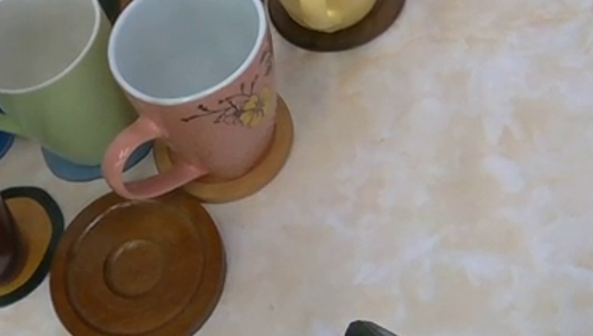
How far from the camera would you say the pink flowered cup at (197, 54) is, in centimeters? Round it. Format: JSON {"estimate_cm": 40}
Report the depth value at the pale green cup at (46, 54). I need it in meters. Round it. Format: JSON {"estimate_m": 0.41}
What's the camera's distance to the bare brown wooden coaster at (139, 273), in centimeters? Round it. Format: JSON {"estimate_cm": 40}
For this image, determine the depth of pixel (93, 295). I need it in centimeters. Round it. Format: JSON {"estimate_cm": 39}
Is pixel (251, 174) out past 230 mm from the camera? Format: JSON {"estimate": true}
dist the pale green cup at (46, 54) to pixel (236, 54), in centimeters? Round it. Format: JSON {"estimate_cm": 12}
